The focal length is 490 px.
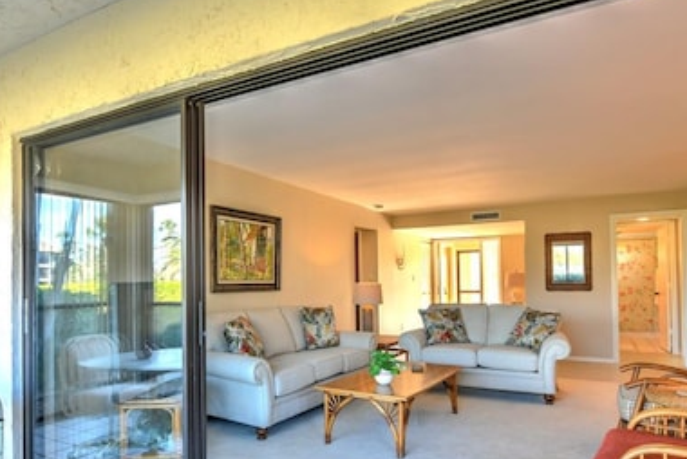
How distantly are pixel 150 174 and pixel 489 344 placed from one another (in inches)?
178

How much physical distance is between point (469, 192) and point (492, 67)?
3.99m

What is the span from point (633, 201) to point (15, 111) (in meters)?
7.60

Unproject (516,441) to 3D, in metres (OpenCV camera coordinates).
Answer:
(1.27, 1.60, 3.67)

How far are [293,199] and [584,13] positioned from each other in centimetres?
401

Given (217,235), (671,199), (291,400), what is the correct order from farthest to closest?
(671,199) > (217,235) > (291,400)

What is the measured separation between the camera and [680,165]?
5.68m

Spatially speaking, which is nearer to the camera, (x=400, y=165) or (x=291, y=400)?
(x=291, y=400)

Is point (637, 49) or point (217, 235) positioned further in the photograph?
point (217, 235)

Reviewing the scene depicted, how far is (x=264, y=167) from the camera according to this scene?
16.9 ft

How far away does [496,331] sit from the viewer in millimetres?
5733

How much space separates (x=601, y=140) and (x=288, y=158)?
2.78 m

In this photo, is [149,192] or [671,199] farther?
[671,199]

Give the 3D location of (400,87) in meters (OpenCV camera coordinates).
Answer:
(0.34, -0.88, 3.26)

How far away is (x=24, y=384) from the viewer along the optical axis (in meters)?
2.39

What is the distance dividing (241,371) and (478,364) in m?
2.65

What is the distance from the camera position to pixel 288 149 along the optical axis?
452 cm

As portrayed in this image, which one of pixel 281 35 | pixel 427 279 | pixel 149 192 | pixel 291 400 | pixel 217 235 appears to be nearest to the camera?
pixel 281 35

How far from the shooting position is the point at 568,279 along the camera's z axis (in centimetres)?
774

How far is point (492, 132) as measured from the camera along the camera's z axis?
14.1 ft

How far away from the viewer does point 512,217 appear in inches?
321

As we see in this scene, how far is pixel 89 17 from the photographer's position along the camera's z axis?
2.35 m

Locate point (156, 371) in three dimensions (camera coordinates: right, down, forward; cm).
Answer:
(-90, 68, 221)
